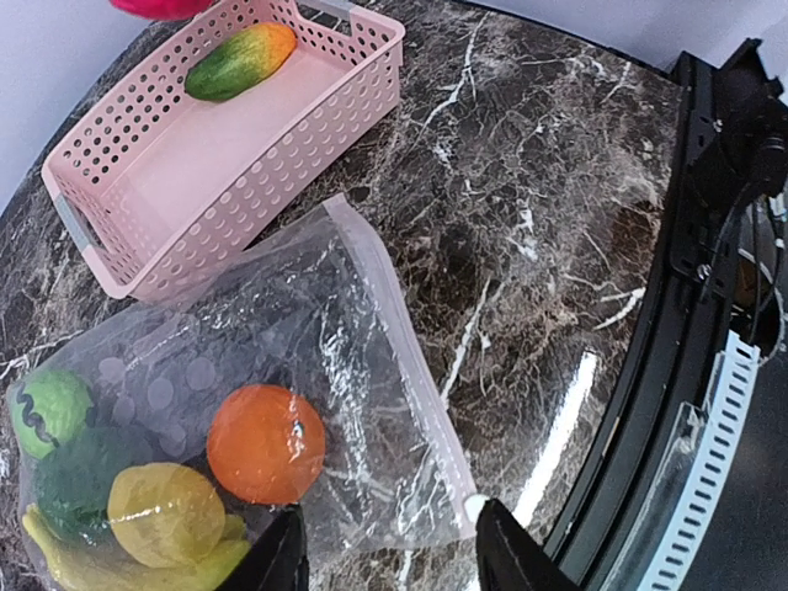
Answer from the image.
fingertip plane to the pink slotted basket near x=165, y=181: 31.2 centimetres
forward gap from the jaw tips along the gripper's axis to the bag near x=174, y=425: 15.9 centimetres
lateral move to align with the pink slotted basket near x=165, y=181: 21.5 centimetres to the left
the bag near x=174, y=425 lateral offset relative to the gripper: 16.4 centimetres to the left
the pink slotted basket near x=165, y=181 vertical alignment error from the gripper's centerline, hand camera: 4.3 centimetres up
